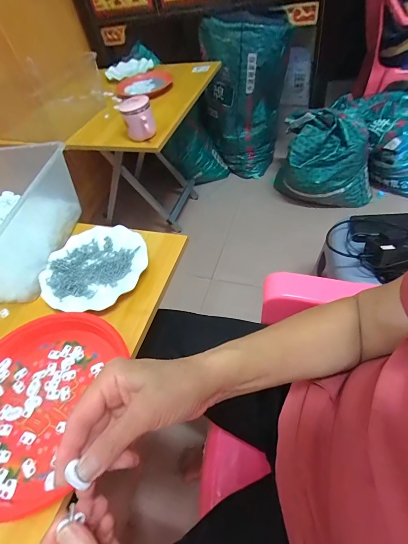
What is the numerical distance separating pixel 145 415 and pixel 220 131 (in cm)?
126.0

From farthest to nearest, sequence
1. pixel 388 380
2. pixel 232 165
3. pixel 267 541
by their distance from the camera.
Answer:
pixel 232 165
pixel 267 541
pixel 388 380

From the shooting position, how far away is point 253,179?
1.360 metres

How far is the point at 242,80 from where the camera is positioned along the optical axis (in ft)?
3.520

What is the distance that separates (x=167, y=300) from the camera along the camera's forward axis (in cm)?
113.6

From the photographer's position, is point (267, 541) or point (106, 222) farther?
point (106, 222)

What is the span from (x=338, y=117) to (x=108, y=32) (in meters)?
0.862

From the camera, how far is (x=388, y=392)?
0.823ft

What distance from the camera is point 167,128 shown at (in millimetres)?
1209

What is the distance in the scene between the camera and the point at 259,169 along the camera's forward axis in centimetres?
136.1

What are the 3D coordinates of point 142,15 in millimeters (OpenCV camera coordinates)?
(-208, -865, 1017)

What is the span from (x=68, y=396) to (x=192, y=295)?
75.1 cm

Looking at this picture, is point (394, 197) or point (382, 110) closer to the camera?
point (382, 110)

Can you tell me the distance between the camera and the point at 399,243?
0.624 m

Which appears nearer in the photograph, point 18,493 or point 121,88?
point 18,493

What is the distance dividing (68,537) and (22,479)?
0.627ft

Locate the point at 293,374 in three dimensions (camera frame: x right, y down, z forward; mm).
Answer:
(91, 104, 308)

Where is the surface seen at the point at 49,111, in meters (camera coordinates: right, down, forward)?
(-0.493, -0.512, 0.965)

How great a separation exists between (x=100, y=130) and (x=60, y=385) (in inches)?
28.59

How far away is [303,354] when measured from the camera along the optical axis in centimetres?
30.4

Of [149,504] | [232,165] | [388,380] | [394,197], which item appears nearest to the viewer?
[388,380]

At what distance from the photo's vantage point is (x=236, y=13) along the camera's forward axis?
918 millimetres

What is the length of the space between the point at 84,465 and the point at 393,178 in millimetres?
1287
